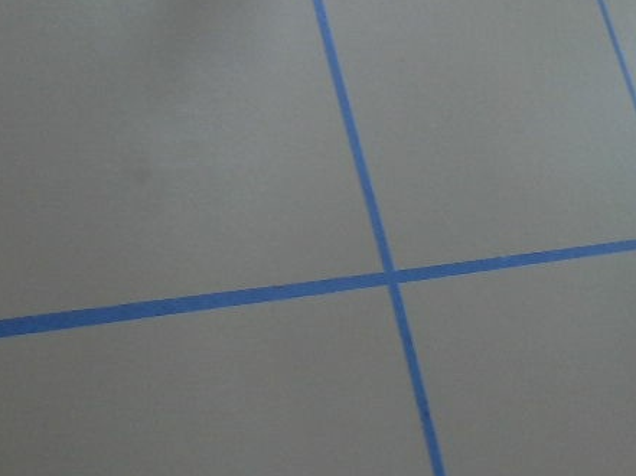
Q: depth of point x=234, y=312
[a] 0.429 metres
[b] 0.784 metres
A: [a] 0.429 metres
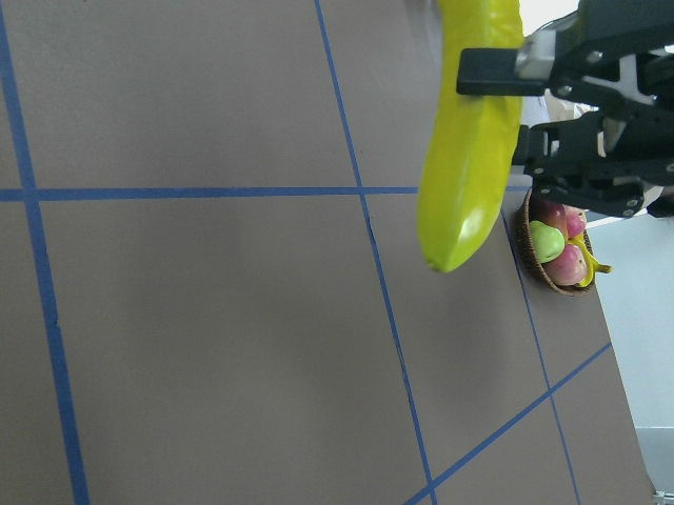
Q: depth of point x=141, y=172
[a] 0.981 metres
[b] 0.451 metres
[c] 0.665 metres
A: [b] 0.451 metres
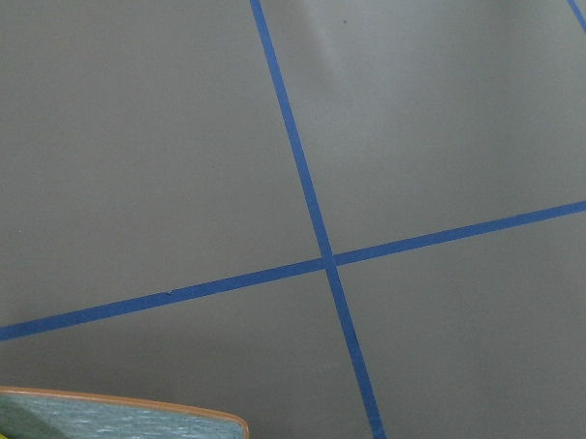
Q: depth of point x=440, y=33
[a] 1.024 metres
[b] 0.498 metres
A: [b] 0.498 metres
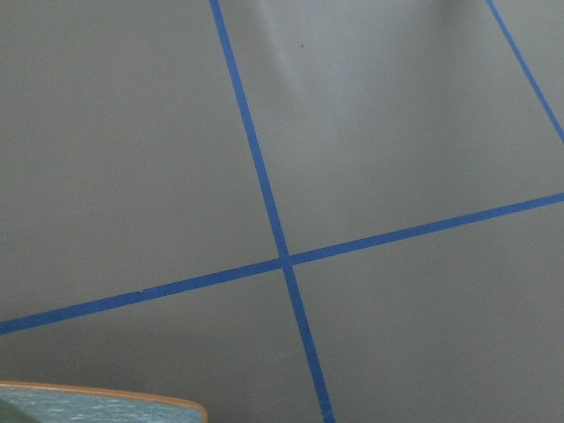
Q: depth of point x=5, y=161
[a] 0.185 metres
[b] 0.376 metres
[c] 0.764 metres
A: [b] 0.376 metres
